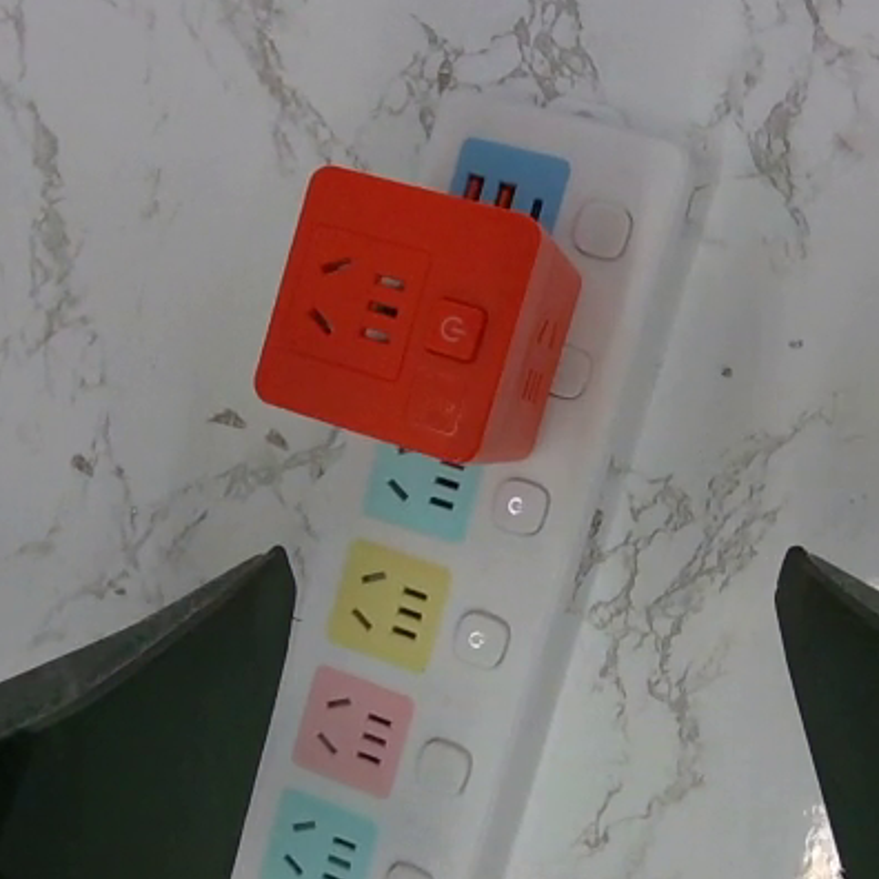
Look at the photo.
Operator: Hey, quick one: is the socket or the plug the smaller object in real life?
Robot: The socket.
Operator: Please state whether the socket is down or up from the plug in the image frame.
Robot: Down.
